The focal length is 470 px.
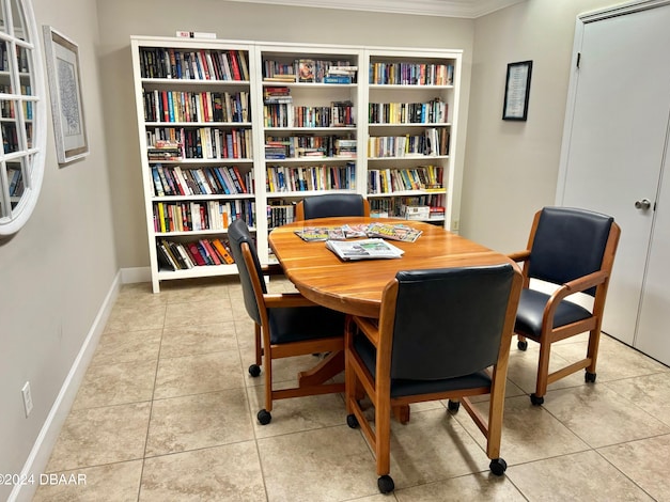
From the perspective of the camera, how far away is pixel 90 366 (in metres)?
2.81

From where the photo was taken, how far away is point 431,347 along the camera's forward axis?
168 cm

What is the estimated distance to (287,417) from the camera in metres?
2.35

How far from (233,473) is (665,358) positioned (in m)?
2.62

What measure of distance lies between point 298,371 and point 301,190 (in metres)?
2.02

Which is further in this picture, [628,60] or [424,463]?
[628,60]

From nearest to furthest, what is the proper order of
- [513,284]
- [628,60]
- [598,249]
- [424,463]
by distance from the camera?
[513,284] → [424,463] → [598,249] → [628,60]

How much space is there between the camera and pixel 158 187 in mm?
3940

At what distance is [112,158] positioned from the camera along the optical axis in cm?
401

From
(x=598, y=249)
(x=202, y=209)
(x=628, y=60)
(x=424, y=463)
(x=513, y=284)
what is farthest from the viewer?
(x=202, y=209)

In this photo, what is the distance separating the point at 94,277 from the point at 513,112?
3606 millimetres

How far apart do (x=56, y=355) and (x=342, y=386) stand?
1410mm

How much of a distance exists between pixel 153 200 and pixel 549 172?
3233mm

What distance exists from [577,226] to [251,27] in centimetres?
312

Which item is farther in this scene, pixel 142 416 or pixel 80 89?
pixel 80 89

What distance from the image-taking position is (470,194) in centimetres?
490

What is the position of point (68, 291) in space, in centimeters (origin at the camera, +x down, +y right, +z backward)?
(22, -146, -259)

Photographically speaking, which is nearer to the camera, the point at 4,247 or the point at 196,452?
the point at 4,247

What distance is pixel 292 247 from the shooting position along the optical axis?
8.27 ft

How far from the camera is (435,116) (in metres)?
4.54

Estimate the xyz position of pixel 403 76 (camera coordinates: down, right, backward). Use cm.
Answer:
(-162, 63, -437)

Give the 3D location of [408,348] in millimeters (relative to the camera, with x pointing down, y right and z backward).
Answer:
(347, 262, -1675)

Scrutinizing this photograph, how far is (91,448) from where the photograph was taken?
2106mm
